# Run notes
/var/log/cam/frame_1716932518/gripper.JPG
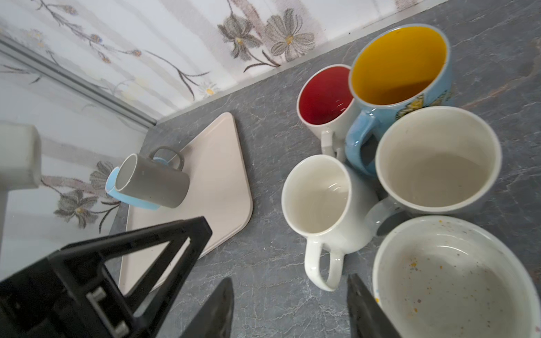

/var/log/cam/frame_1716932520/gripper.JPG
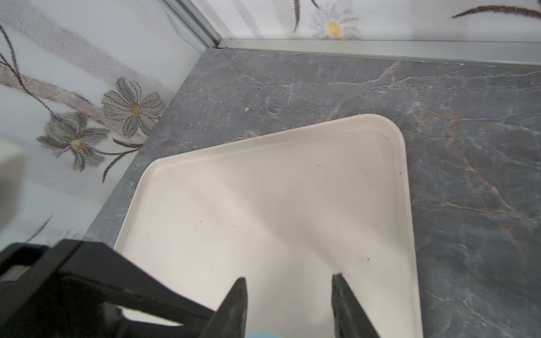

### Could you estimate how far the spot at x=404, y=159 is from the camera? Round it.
roughly 17cm

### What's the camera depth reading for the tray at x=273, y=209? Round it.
roughly 24cm

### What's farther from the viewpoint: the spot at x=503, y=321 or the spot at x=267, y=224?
the spot at x=267, y=224

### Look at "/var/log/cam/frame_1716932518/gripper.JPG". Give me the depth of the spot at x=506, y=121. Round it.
roughly 22cm

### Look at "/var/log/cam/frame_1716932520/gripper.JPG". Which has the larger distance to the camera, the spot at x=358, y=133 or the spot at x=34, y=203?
the spot at x=34, y=203

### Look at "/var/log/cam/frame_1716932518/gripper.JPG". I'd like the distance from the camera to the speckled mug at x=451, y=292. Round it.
roughly 21cm

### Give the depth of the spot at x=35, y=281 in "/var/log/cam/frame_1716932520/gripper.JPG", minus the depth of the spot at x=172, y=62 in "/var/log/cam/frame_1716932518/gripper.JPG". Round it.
-49cm

